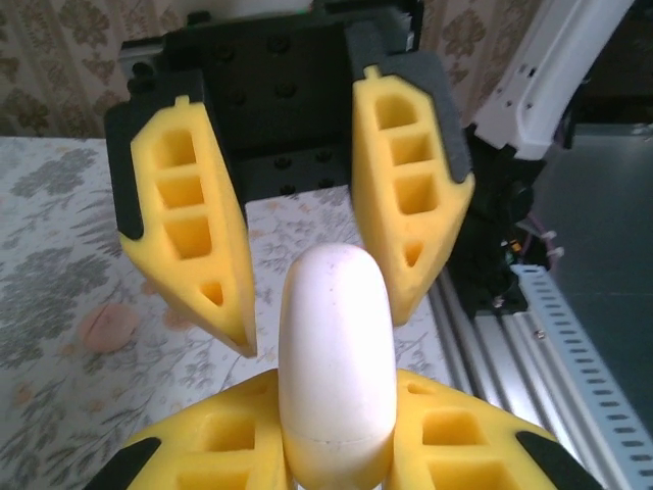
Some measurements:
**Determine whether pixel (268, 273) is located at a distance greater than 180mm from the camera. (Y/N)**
Y

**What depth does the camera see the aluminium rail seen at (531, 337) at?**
approx. 400mm

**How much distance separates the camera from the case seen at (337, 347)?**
approx. 61mm

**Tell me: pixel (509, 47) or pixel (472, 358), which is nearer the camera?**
pixel (472, 358)

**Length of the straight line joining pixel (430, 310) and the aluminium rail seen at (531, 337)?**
approx. 103mm

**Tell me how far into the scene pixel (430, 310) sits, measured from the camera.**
approx. 418mm

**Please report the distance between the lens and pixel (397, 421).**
approx. 66mm

